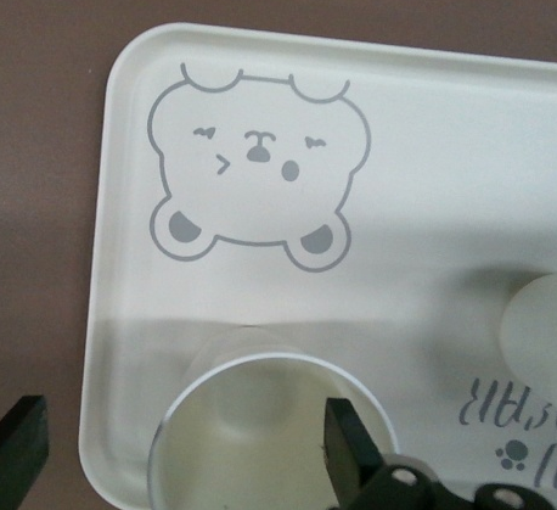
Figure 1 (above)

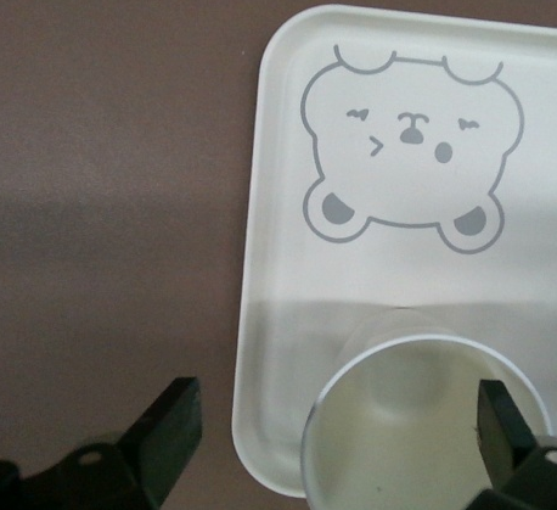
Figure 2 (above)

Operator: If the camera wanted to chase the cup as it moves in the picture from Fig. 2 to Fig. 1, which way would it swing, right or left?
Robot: left
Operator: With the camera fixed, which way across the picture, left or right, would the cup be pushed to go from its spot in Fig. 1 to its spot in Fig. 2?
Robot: right
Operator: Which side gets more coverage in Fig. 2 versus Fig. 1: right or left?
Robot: left
